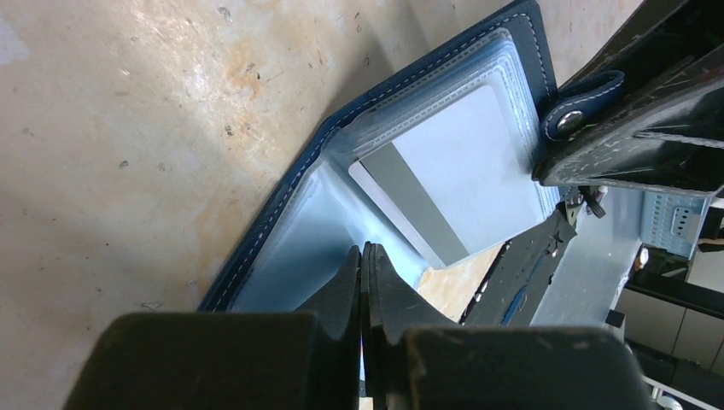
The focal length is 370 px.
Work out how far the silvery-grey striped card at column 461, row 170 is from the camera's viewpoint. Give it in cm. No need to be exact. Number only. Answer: 14
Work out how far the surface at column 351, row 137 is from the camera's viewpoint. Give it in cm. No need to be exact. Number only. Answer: 13
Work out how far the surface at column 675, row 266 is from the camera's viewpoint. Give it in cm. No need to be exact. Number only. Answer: 382
